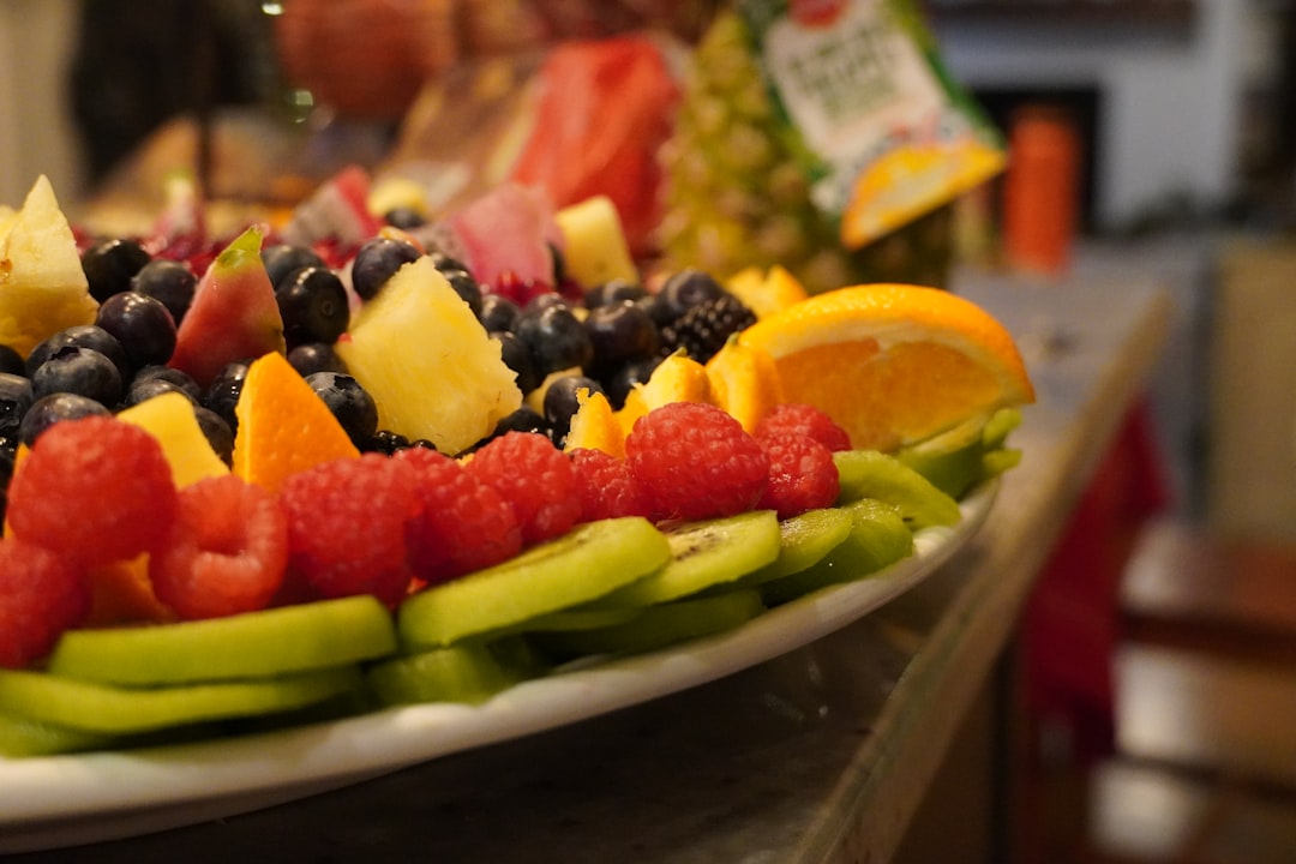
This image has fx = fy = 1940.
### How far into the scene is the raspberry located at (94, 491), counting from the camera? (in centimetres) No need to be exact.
29 centimetres.

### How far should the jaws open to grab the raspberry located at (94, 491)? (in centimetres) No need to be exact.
Roughly 2 centimetres.

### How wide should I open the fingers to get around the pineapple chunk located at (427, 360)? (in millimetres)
It measures about 34 millimetres.

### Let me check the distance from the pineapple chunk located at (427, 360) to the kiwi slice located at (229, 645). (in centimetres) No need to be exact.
It's about 10 centimetres.

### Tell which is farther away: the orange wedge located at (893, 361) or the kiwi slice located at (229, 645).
The orange wedge sits farther back.

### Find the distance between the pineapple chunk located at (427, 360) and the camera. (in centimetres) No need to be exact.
Around 37 centimetres.

